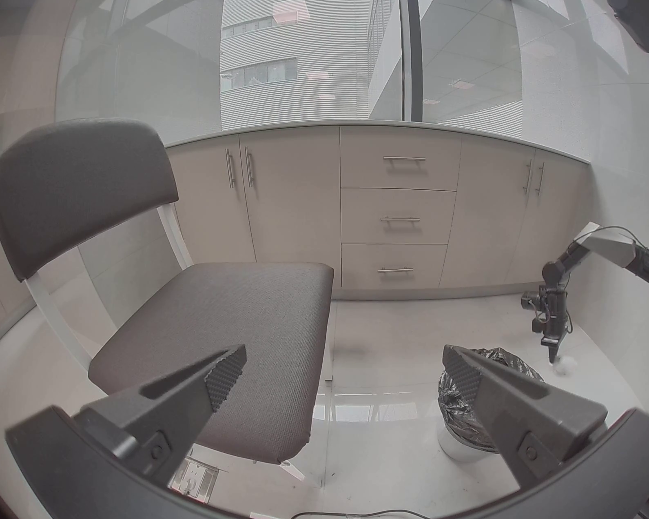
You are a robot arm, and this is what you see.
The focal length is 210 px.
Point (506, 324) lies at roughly seven hundred fifty-seven millimetres from the camera.
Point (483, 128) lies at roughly nine hundred thirty millimetres from the camera.
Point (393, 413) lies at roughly five hundred forty millimetres from the camera.
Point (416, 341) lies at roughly seven hundred seventy-nine millimetres from the camera.
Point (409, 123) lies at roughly five hundred ninety-four millimetres from the camera.
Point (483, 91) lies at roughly eight hundred twenty-one millimetres from the camera.
